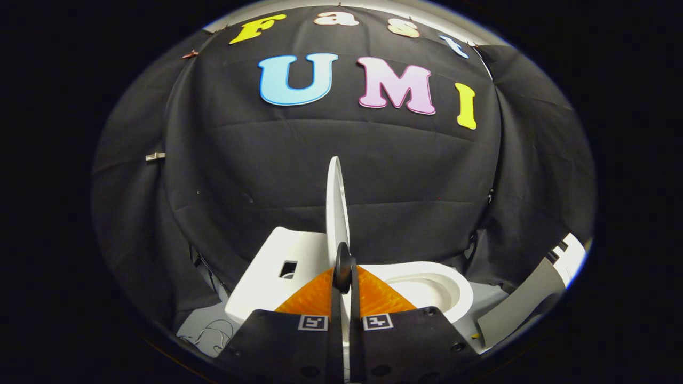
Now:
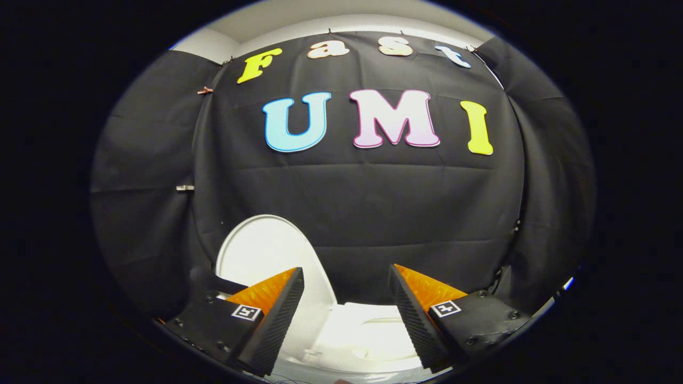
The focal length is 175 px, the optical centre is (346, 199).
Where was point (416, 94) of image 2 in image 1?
[419, 69]
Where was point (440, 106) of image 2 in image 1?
[437, 83]
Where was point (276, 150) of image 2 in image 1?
[272, 104]
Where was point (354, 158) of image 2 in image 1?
[358, 116]
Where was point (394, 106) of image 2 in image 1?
[398, 76]
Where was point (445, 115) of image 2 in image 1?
[441, 91]
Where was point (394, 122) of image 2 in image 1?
[397, 89]
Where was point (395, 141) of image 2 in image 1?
[397, 105]
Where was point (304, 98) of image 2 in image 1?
[308, 56]
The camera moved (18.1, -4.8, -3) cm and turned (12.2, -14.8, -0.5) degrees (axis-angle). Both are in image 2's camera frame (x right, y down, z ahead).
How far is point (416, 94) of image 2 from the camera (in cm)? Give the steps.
Match in image 1: (419, 69)
Lens distortion: too large to triangulate
Depth ≈ 60.2 cm
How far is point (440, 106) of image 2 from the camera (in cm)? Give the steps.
Match in image 1: (437, 83)
Lens distortion: too large to triangulate
Depth ≈ 59.7 cm
